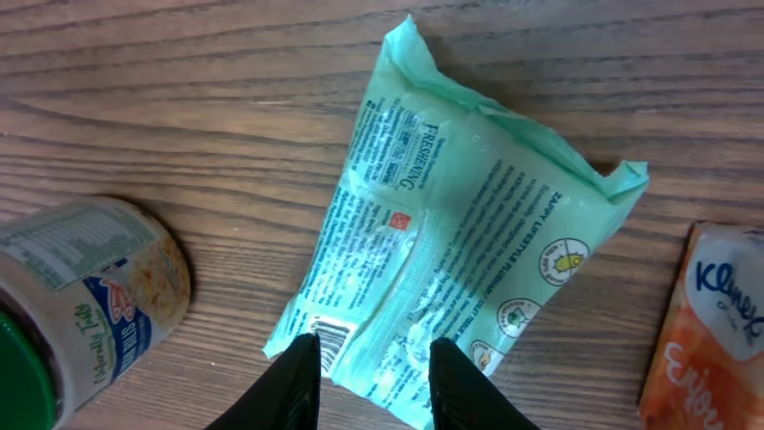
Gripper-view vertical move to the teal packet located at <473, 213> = Up.
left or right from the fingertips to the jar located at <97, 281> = Left.
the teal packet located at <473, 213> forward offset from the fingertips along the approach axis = 0.030 meters.
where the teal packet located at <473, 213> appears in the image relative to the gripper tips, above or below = Above.
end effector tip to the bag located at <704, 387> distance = 0.090 meters.
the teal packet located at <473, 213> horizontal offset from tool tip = 0.027 meters to the right.
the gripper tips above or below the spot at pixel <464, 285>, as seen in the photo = Below.
